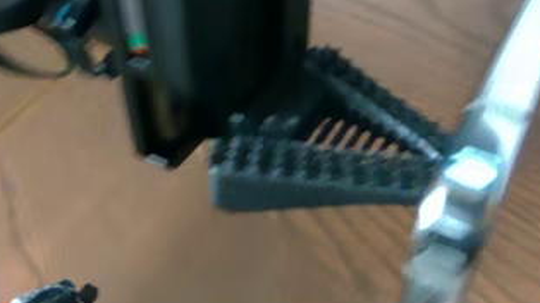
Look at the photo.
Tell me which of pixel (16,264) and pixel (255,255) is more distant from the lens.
pixel (16,264)
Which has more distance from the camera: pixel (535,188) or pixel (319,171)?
pixel (535,188)
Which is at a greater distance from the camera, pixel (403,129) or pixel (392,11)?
pixel (392,11)
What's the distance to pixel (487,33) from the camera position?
42.0 cm
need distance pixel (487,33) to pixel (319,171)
32.4 cm
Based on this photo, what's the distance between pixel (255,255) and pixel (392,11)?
26.0 cm
